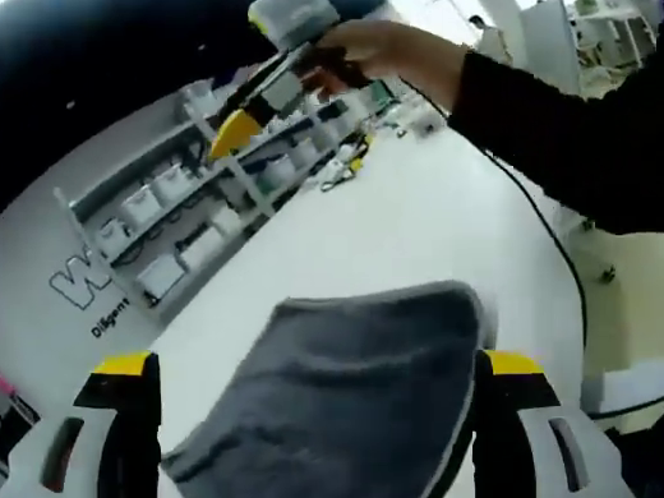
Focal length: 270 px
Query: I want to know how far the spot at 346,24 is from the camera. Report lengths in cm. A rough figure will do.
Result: 19cm.
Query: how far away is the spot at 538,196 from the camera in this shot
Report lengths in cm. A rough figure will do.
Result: It's roughly 29cm from the lens.
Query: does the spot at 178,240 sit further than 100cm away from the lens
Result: yes
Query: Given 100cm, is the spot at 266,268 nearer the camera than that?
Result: yes
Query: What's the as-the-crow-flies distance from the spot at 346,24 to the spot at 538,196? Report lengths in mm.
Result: That's roughly 320mm.
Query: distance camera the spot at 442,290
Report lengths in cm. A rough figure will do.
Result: About 27cm.
